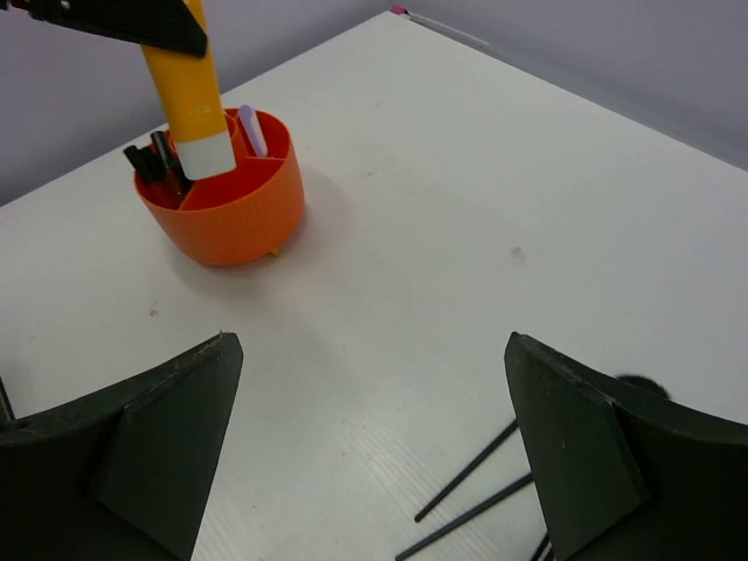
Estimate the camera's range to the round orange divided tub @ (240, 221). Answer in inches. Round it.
Around 16 inches
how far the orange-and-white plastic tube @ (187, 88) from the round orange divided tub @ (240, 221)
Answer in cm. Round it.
Around 14 centimetres
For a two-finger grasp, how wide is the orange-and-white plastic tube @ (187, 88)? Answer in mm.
Around 32 millimetres
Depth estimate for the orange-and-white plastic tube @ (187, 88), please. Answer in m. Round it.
Around 0.27 metres
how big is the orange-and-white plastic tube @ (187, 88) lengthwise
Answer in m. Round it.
Around 0.08 metres
